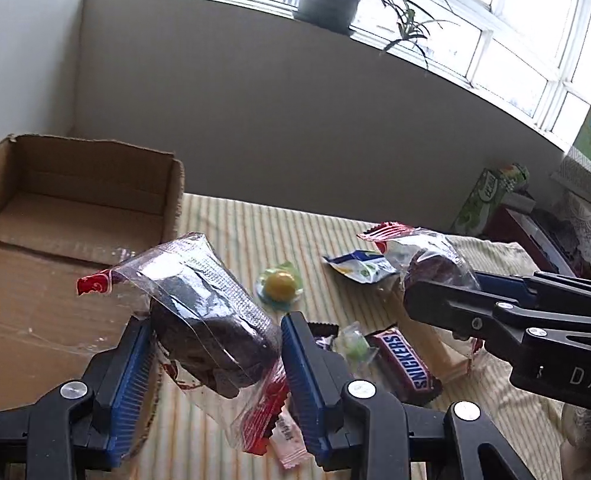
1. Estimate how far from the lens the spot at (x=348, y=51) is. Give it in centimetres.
70.2 centimetres
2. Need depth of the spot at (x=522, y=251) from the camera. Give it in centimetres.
55.5 centimetres
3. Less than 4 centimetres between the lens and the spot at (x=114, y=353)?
no
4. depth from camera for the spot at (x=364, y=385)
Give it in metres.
0.083 metres
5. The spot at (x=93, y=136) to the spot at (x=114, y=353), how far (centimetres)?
75.5 centimetres
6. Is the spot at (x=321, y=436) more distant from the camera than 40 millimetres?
yes
